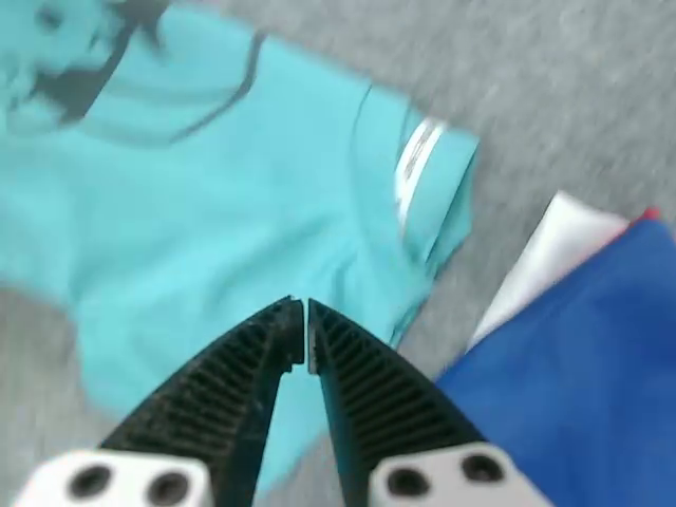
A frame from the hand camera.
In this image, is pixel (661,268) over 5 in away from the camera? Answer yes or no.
yes
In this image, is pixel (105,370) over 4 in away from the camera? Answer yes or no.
yes
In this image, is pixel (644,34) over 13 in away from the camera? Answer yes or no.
no
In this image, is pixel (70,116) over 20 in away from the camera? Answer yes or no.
no
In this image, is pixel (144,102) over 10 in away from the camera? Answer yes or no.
no
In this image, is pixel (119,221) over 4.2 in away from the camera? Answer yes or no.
yes
